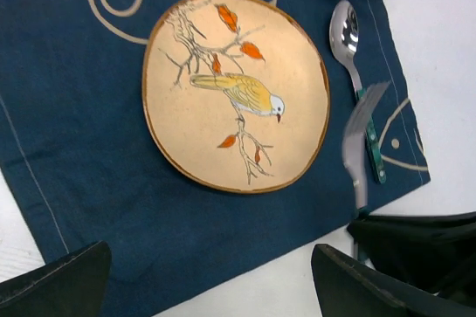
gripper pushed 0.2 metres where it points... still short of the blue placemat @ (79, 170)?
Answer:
nope
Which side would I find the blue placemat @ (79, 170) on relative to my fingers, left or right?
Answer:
left
